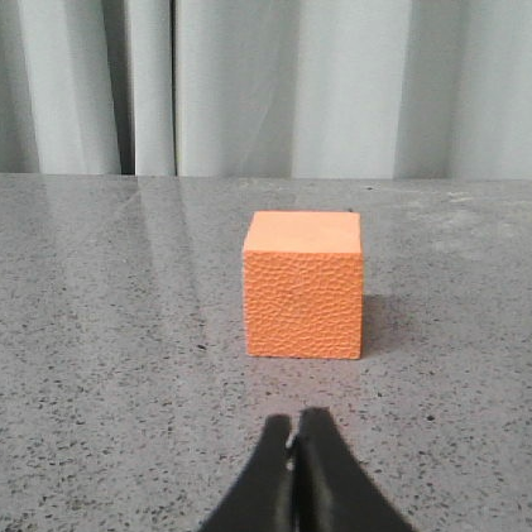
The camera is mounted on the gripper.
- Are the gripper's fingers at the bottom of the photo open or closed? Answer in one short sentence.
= The gripper is closed, or very nearly so.
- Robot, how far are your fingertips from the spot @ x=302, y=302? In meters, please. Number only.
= 0.193
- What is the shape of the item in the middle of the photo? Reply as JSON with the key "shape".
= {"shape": "cube"}
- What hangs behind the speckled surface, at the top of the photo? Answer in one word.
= Curtain
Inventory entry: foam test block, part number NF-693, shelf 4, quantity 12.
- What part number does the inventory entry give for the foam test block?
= Part number NF-693
